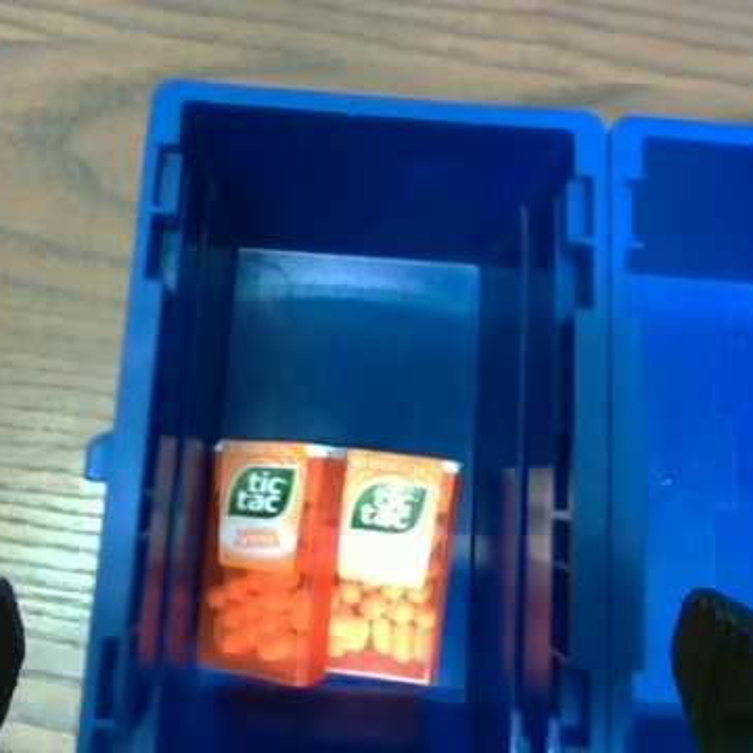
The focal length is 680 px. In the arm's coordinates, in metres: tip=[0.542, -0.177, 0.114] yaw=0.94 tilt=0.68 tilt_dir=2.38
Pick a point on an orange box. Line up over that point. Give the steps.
Orange box: pixel (270, 557)
Where the gripper would land: (318, 580)
Error right in the picture ≈ -0.013 m
Error up in the picture ≈ 0.006 m
Picture right, in the arm's axes = (cos(yaw), sin(yaw)) = (cos(0.94), sin(0.94)) = (0.590, 0.808)
Picture up, in the arm's axes = (-sin(yaw), cos(yaw)) = (-0.808, 0.590)
Move = error right * picture right + error up * picture up = -0.013 * (0.590, 0.808) + 0.006 * (-0.808, 0.590) = (-0.013, -0.007) m
Goal = tip + move = (0.542, -0.177) + (-0.013, -0.007) = (0.529, -0.184) m
Length of the move = sqrt((-0.013)^2 + (-0.007)^2) = 0.015 m
Lined up already (within 0.02 m)? 0.015 < 0.02, so yes
